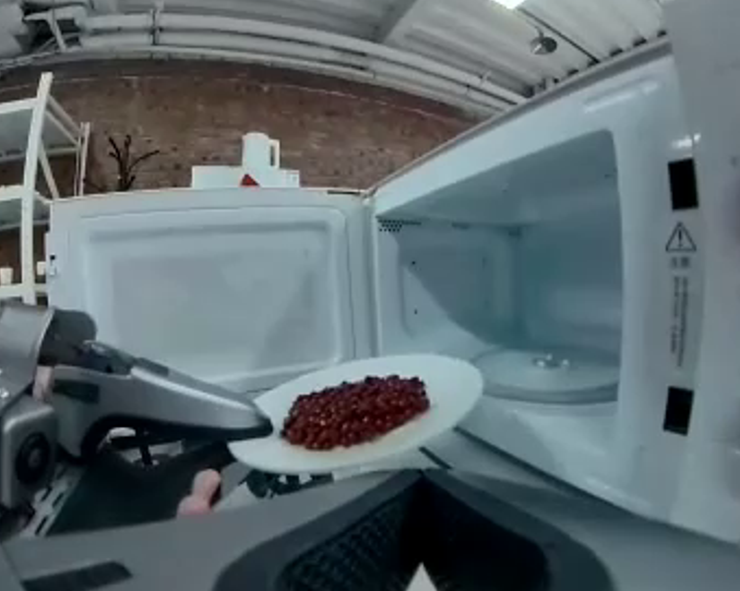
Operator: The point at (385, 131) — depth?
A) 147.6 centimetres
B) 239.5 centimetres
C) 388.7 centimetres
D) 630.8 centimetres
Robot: B
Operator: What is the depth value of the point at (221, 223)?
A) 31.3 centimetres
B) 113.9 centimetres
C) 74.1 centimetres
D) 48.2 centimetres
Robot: A
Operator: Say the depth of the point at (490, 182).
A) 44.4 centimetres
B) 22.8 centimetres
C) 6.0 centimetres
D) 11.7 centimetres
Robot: B
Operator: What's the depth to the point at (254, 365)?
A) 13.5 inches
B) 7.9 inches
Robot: A
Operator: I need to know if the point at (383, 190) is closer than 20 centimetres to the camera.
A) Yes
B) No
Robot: B
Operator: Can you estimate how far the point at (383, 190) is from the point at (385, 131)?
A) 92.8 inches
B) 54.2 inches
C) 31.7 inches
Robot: A
